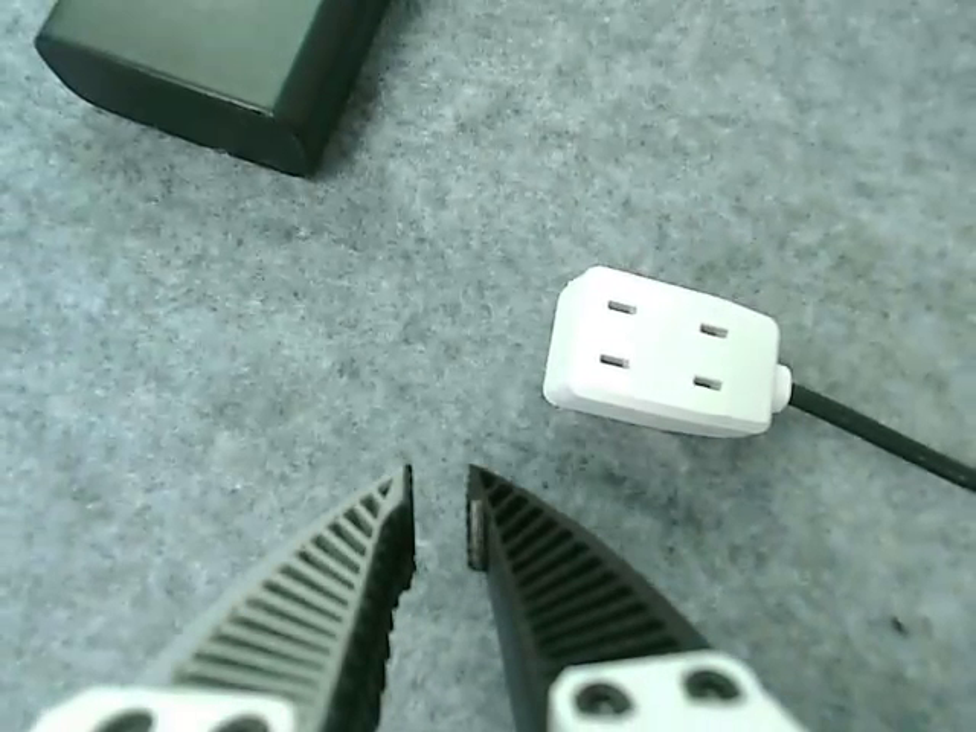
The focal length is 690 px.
(1) The outlet socket, length end to end?
[1] 6 cm
[2] 4 cm
Solution: [1]
(2) Please estimate how far the black box seen at (215, 63) lies from the outlet socket seen at (662, 354).
[1] 12 cm
[2] 7 cm
Solution: [1]
(3) What's the outlet socket's width?
[1] 6 cm
[2] 3 cm
[3] 2 cm
Solution: [2]
(4) Estimate the distance from the camera to the outlet socket.
[1] 10 cm
[2] 7 cm
[3] 15 cm
Solution: [3]
